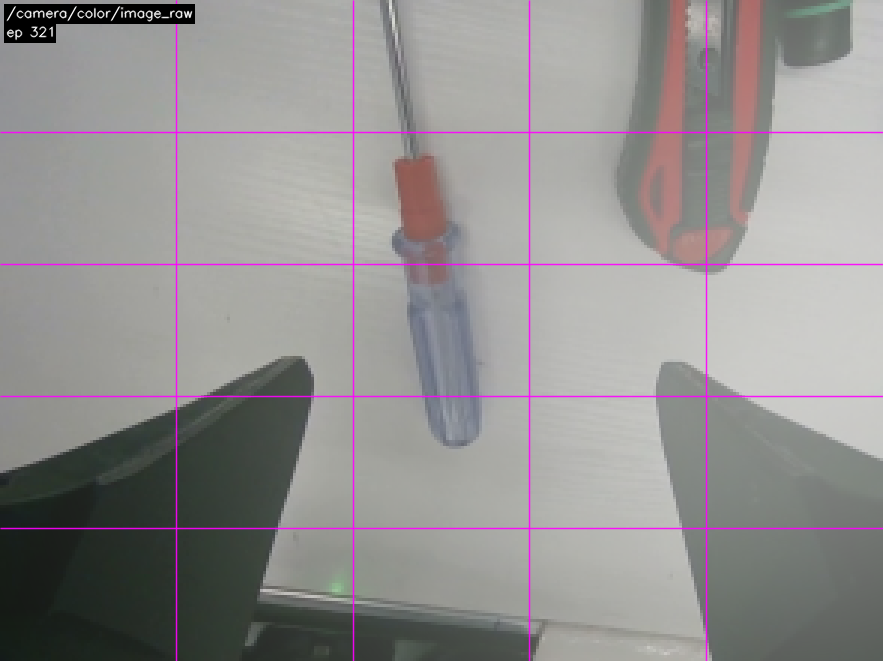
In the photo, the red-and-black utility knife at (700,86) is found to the right of the gripper.
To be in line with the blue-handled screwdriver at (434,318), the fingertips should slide 1.6 centimetres left.
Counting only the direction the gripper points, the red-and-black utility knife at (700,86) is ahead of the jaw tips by 6.6 centimetres.
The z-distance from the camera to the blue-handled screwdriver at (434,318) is 19.5 centimetres.
